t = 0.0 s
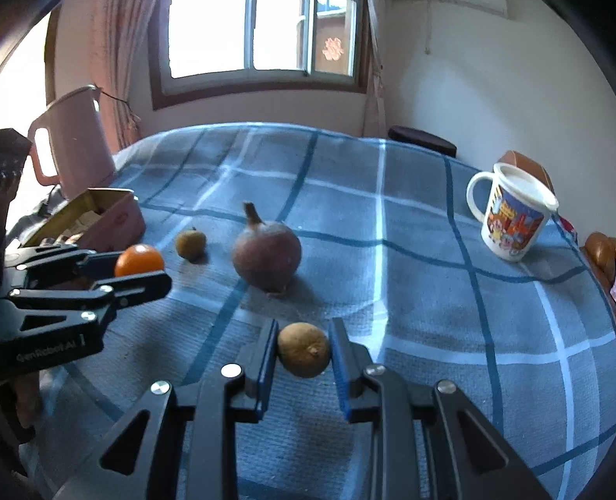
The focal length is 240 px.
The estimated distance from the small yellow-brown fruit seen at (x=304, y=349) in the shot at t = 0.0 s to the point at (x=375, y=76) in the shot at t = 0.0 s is 97.1 in.
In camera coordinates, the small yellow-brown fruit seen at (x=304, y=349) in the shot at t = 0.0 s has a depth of 3.8 in.
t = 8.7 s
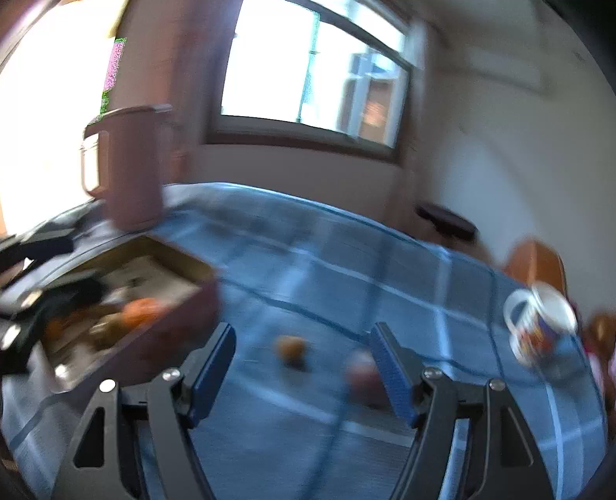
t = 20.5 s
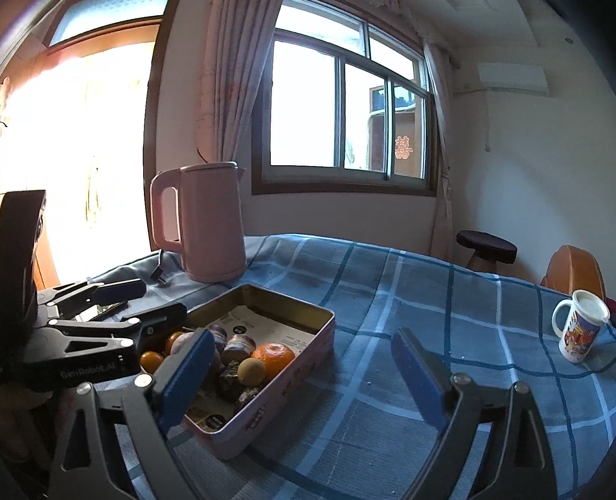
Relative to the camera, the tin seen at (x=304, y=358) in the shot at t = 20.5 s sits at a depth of 8.3 in.
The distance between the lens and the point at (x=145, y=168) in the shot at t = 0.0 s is 13.7 in.
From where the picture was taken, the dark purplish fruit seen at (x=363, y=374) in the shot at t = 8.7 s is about 6.3 in away.
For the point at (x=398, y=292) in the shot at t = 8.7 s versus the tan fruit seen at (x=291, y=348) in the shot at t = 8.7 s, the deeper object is the point at (x=398, y=292) in the shot at t = 8.7 s.
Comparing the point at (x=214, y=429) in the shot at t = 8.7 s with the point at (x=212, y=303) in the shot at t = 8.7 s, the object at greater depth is the point at (x=212, y=303) in the shot at t = 8.7 s.
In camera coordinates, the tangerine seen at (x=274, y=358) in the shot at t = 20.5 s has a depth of 8.1 in.
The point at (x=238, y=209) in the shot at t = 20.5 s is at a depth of 17.9 in.
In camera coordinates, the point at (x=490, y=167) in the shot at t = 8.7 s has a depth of 66.1 in.
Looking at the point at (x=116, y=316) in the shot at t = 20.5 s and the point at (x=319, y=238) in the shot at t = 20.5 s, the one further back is the point at (x=319, y=238) in the shot at t = 20.5 s.
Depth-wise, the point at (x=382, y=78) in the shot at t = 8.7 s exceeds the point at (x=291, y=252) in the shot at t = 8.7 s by 51.6 in.
